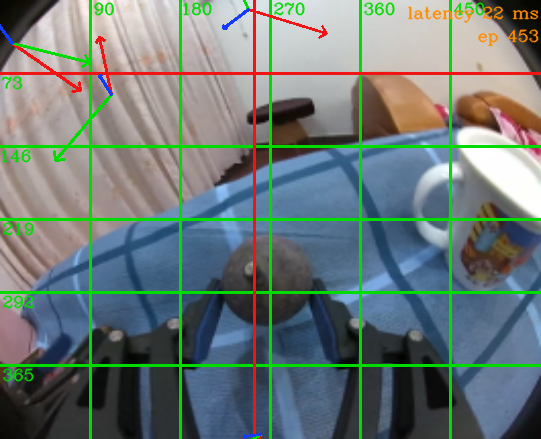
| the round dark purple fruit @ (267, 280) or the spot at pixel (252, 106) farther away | the spot at pixel (252, 106) |
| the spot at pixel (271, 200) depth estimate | 6.2 inches |
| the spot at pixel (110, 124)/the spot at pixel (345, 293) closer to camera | the spot at pixel (345, 293) |
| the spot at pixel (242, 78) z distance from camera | 71.0 inches |
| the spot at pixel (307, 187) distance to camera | 6.1 inches |
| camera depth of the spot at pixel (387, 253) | 5.7 inches |
